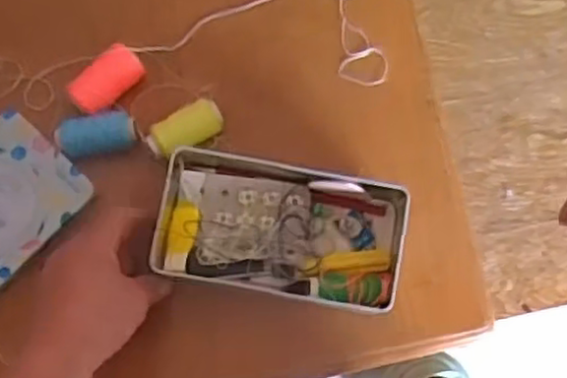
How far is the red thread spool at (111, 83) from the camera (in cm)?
49.7
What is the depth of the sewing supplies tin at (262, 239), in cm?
47.9
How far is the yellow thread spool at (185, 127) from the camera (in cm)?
49.8
